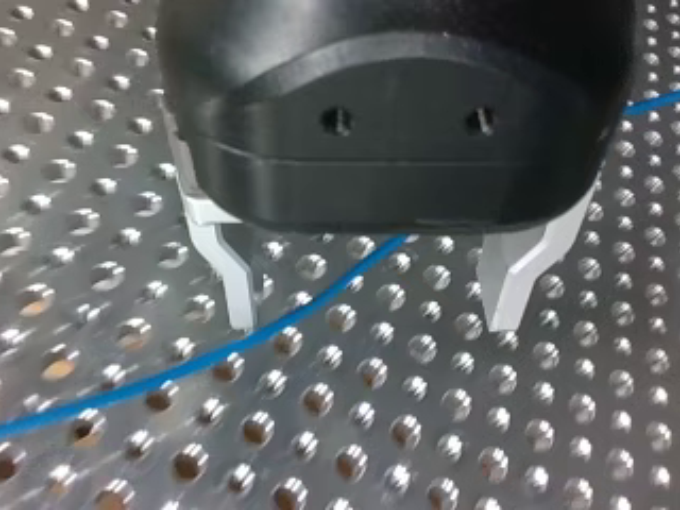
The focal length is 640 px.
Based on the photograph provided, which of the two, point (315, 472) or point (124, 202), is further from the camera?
point (124, 202)

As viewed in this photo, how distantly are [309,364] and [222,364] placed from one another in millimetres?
26

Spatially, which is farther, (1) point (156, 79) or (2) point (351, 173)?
(1) point (156, 79)

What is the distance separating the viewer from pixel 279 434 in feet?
0.589

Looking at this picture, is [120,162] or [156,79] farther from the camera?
[156,79]

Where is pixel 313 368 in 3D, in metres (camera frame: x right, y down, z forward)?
(-0.008, 0.034, 0.192)

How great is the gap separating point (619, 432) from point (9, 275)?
194 mm

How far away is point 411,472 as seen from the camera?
18.5 centimetres

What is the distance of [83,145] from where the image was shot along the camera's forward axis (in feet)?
0.688

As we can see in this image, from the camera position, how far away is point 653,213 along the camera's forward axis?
274 mm

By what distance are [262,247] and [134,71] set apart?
82mm

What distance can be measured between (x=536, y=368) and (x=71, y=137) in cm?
17.1

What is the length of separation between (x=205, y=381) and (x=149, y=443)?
0.88 inches

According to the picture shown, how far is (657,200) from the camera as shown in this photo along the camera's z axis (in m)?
0.275

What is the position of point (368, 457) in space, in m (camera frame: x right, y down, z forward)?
(0.008, 0.058, 0.183)

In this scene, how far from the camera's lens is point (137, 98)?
22.6 centimetres

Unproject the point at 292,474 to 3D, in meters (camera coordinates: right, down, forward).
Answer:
(-0.013, 0.060, 0.175)

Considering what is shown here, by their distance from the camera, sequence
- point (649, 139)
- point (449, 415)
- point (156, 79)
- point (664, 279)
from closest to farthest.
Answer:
point (449, 415), point (156, 79), point (664, 279), point (649, 139)

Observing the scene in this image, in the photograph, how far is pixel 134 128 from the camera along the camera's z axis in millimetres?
222

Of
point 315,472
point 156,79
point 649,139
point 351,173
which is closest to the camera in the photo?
point 351,173

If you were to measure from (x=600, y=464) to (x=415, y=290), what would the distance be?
7.9cm

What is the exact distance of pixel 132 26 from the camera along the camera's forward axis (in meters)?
0.242

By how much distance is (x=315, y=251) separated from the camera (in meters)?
0.214
